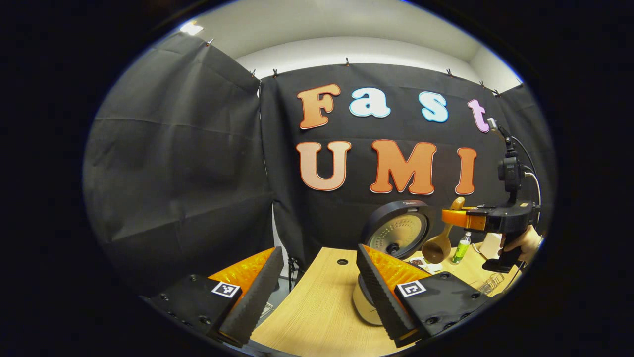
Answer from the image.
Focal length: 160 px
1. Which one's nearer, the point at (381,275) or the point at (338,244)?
The point at (381,275) is nearer.
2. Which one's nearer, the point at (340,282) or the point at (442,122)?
The point at (340,282) is nearer.
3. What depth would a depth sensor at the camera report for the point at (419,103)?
Looks like 0.672 m.
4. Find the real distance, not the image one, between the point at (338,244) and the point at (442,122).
approx 1.073 m
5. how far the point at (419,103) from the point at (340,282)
About 1.126 m.
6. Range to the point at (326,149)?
It's about 0.900 m away.
